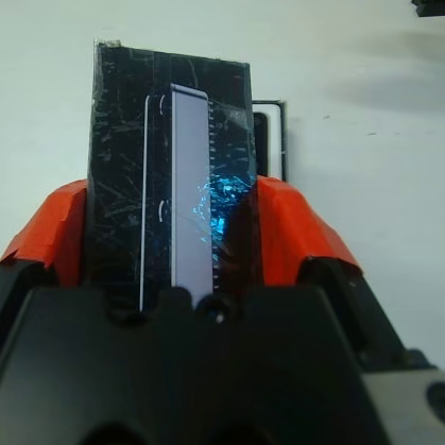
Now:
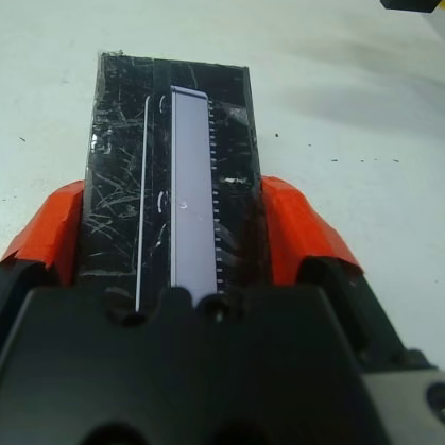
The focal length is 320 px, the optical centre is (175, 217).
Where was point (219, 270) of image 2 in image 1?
moved
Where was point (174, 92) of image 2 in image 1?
moved
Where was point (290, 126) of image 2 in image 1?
[348, 111]
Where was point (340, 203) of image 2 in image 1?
[379, 168]
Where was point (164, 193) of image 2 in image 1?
moved
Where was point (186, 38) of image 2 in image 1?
[270, 48]
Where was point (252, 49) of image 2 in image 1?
[326, 48]
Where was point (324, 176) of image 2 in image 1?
[370, 149]
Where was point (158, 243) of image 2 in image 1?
moved
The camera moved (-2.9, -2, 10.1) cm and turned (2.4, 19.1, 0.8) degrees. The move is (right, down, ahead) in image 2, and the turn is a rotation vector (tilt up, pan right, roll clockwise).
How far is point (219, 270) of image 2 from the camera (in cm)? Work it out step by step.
Same point in image 1: it moved, so can't triangulate
Estimated depth ~ 10.3 cm
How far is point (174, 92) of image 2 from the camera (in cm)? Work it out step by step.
Same point in image 1: it moved, so can't triangulate
Estimated depth ~ 13.0 cm
